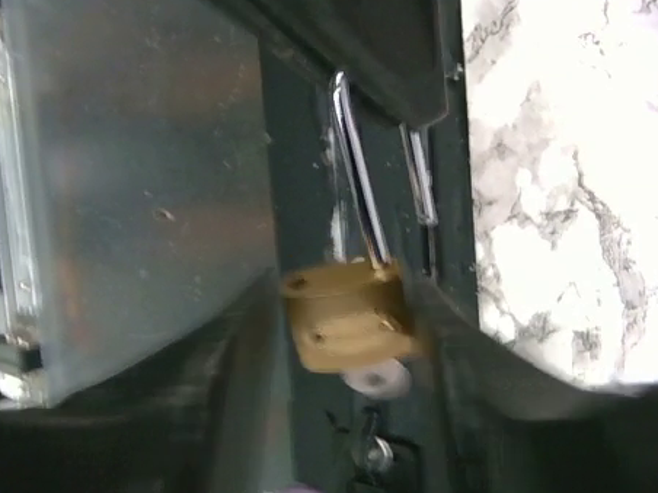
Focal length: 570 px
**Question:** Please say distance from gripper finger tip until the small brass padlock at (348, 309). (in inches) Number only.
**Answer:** 0.5

